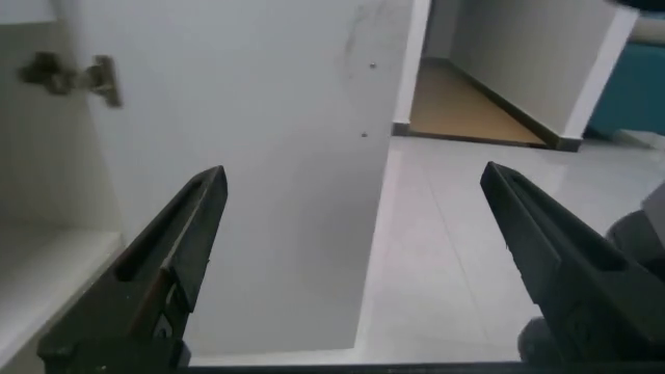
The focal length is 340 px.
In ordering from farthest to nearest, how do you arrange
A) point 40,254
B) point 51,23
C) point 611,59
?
1. point 611,59
2. point 40,254
3. point 51,23

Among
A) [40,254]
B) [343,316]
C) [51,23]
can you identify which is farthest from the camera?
[343,316]

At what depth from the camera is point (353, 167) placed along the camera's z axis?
516 mm

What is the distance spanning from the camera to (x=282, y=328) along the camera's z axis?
0.67m

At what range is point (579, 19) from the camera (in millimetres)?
1533

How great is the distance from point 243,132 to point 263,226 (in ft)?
0.53

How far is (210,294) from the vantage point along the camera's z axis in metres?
0.61

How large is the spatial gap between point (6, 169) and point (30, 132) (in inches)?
3.26

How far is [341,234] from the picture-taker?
573 millimetres

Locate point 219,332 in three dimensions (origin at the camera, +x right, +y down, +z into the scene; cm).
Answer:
(-21.6, 27.0, 65.4)

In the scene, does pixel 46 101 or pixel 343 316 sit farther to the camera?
pixel 343 316

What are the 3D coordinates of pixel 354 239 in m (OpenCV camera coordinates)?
(0.041, 0.078, 0.581)

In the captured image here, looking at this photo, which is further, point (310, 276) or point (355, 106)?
point (310, 276)

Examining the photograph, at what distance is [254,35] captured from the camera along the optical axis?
1.378ft

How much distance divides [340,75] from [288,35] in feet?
0.27

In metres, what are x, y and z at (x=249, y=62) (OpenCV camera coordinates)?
(-0.104, -0.169, 0.434)

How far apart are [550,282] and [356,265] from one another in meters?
0.53

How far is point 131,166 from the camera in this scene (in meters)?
0.48

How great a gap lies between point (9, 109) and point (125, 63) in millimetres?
170

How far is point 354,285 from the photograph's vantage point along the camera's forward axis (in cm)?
63.2

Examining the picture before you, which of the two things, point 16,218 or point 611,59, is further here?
point 611,59

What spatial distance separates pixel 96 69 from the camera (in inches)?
16.34

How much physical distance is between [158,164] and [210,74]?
0.15 m
